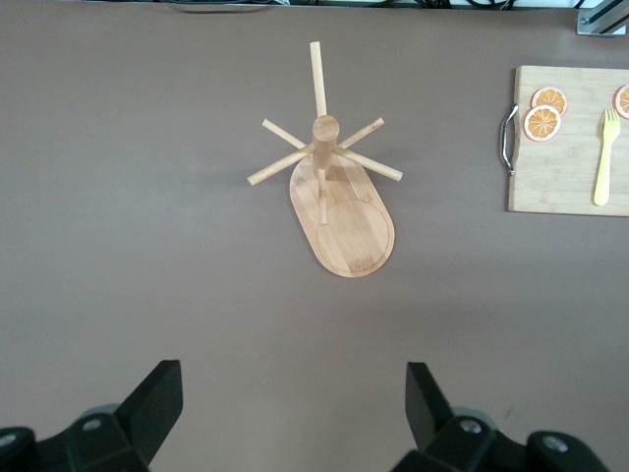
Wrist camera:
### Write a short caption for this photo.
A wooden stand with pegs and a board with citrus slices and a fork sit on a grey surface.

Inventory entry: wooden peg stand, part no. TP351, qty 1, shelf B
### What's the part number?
TP351

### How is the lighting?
The lighting is soft and fairly even, with only faint shadows.

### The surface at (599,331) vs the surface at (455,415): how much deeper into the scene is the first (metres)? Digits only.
0.536

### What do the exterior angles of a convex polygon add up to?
Taking one at each vertex, they add up to 360 degrees.

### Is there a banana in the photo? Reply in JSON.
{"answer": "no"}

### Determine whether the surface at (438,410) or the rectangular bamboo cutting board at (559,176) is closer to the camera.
surface at (438,410)

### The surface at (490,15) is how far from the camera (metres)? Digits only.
0.628

